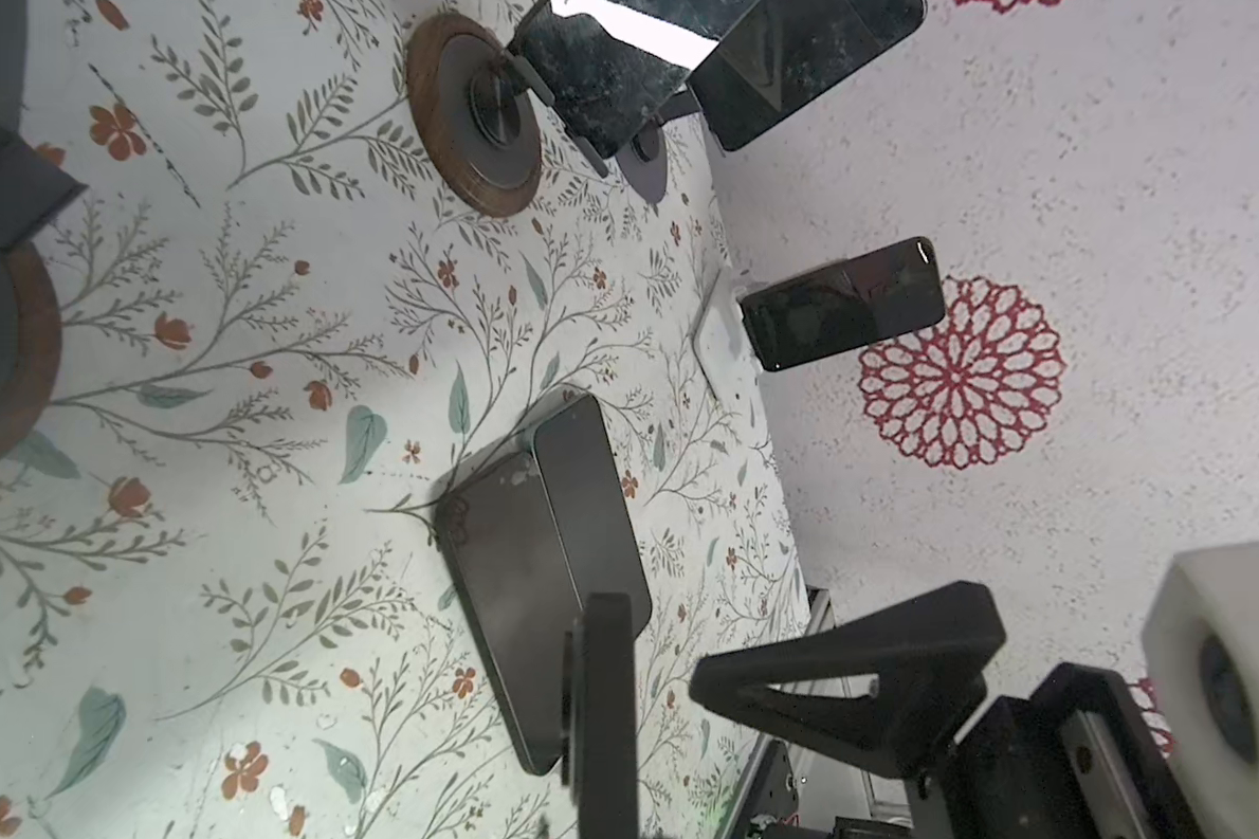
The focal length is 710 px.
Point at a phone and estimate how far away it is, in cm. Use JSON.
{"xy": [868, 298], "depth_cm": 54.3}
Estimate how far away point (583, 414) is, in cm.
41.2
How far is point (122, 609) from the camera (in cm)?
21.8
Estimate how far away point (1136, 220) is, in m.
0.551
